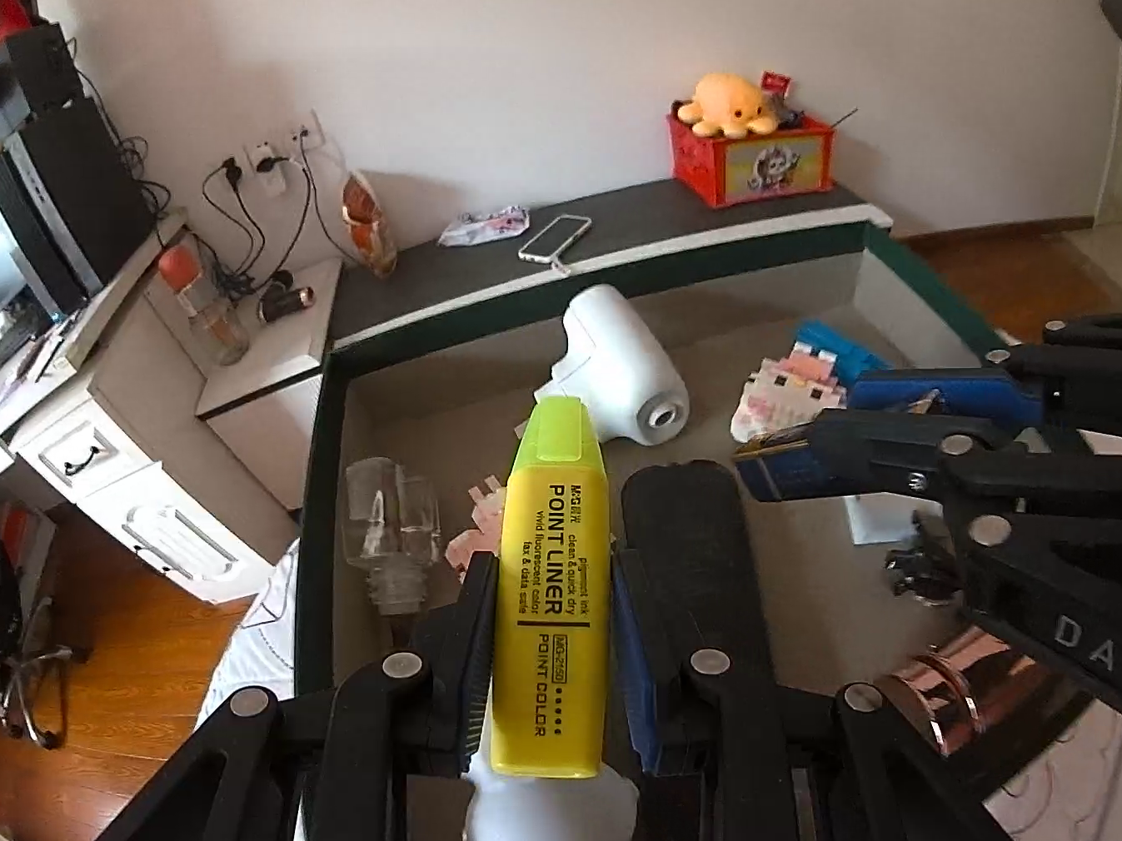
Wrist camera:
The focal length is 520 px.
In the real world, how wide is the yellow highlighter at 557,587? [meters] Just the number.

0.025

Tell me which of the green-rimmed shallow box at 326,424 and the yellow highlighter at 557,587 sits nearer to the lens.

yellow highlighter

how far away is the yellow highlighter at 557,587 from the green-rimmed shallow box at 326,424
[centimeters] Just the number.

12.8

